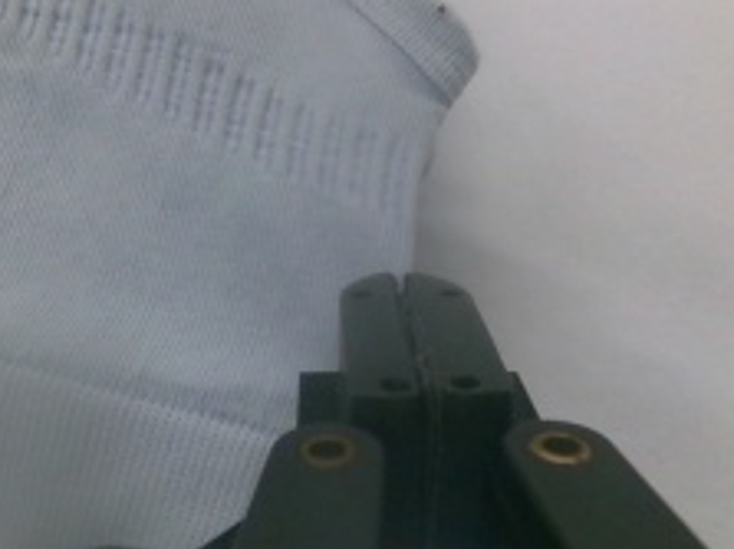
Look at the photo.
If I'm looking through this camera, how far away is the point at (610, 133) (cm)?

Around 19.8 cm

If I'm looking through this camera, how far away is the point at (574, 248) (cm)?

Around 17.7 cm

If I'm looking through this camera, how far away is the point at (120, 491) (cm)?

Around 9.4 cm

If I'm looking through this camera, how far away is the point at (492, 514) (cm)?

Around 7.7 cm

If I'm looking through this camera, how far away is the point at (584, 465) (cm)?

Around 6.9 cm

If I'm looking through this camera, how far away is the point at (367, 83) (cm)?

Around 14.3 cm

